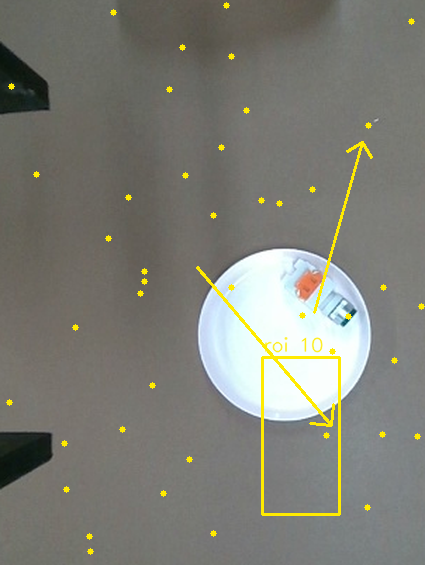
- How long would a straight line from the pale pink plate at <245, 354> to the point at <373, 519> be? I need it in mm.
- 223 millimetres
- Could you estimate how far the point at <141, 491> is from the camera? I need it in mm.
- 604 millimetres
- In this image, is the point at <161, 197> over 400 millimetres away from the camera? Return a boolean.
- true
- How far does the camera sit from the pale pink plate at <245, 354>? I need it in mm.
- 596 millimetres
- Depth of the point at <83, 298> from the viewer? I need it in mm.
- 636 millimetres
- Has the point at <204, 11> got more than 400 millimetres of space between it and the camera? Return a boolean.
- true
